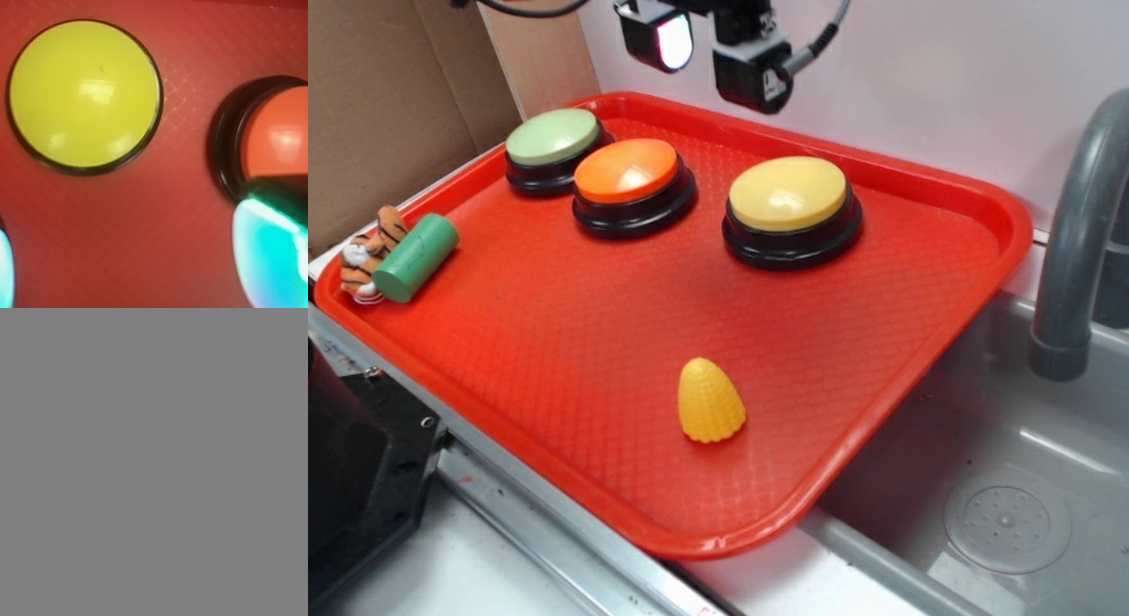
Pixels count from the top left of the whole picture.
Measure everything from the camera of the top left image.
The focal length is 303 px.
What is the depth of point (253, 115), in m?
0.159
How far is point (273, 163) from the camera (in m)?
0.154
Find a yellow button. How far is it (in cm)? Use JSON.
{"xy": [85, 94], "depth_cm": 14.2}
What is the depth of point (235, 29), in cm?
18.8
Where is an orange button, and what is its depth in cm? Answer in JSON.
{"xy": [303, 134], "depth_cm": 15.5}
